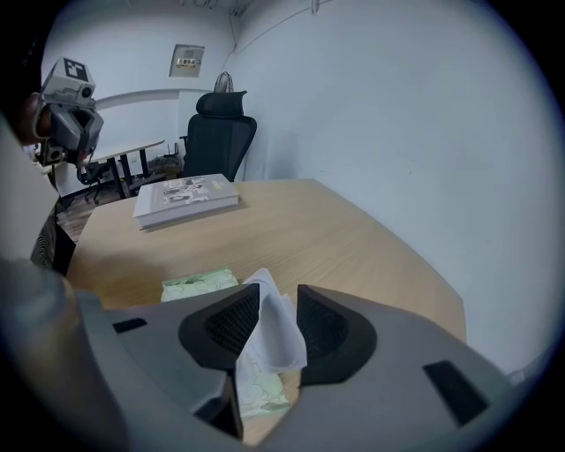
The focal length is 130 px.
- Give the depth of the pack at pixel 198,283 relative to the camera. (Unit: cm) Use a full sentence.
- Looking through the camera, the pack at pixel 198,283 is about 14.3 cm away.
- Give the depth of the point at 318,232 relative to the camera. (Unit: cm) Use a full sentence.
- Looking through the camera, the point at 318,232 is about 36.7 cm away.
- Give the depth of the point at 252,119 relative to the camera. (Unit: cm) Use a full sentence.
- Looking through the camera, the point at 252,119 is about 58.1 cm away.
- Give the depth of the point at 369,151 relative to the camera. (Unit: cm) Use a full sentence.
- Looking through the camera, the point at 369,151 is about 50.5 cm away.
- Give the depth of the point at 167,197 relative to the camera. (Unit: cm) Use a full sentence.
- Looking through the camera, the point at 167,197 is about 27.8 cm away.
